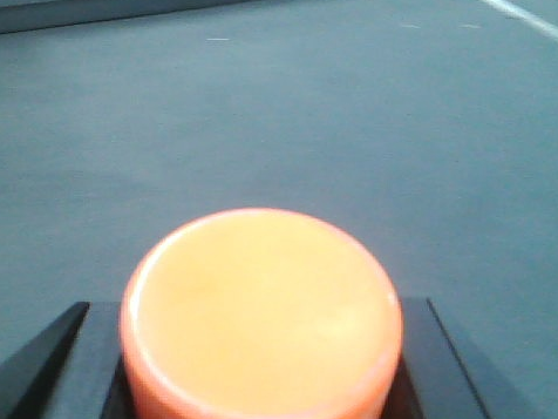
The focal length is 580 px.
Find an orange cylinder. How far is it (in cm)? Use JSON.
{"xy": [263, 316], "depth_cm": 9.7}
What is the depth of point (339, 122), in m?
0.696
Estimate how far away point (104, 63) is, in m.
0.791
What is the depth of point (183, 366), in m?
0.090
